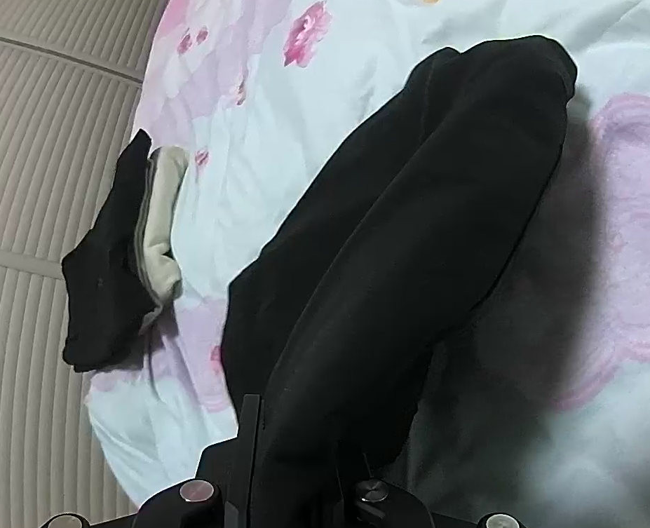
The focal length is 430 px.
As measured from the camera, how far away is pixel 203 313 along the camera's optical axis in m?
0.47

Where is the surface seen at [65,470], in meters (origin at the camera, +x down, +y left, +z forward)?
(0.595, 0.740, 0.981)

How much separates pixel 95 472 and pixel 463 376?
4.069 ft

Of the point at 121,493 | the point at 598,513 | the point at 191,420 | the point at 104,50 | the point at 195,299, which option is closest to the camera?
the point at 598,513

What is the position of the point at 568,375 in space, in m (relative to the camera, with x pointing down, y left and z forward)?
(0.050, -0.117, 0.177)

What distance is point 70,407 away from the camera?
1.06 meters

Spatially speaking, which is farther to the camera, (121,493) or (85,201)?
(85,201)

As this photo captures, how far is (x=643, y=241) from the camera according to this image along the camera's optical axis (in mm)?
162

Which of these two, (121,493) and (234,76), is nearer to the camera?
(234,76)

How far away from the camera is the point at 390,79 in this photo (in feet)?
0.93

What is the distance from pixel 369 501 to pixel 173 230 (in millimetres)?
525

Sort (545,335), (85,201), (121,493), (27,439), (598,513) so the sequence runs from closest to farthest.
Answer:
(598,513) → (545,335) → (27,439) → (121,493) → (85,201)

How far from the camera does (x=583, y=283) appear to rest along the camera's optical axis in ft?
0.60

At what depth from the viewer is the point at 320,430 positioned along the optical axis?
0.263ft

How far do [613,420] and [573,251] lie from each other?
8.3 centimetres

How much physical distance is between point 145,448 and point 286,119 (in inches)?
19.52

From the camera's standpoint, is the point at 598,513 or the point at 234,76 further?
the point at 234,76

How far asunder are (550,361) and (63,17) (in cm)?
205.0

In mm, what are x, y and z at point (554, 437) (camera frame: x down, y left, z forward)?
(80, -112, 173)

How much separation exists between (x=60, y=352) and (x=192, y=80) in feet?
3.00

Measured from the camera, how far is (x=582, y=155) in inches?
7.51

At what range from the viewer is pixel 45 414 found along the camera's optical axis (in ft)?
3.28

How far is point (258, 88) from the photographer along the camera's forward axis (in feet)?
1.40
